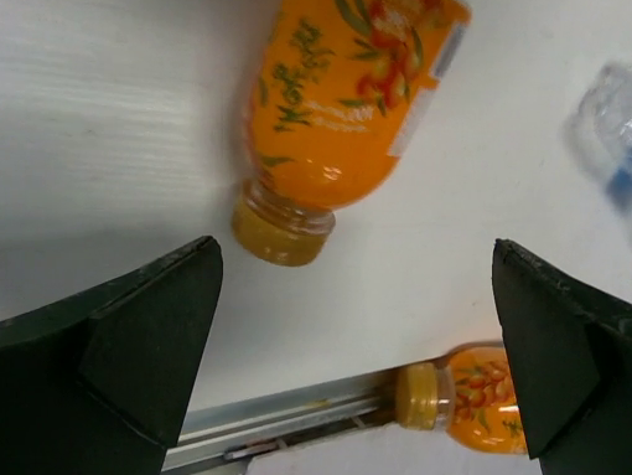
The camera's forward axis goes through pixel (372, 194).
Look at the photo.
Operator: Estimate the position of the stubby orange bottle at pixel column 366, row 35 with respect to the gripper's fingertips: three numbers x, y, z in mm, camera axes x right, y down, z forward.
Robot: (4, -64, -5)
